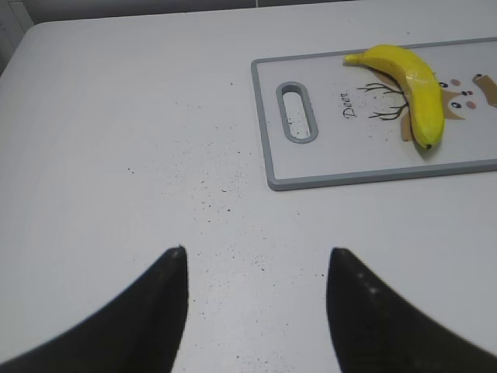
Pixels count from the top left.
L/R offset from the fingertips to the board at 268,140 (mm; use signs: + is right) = 16
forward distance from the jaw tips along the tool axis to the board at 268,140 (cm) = 32.9
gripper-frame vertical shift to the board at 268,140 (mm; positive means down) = 45
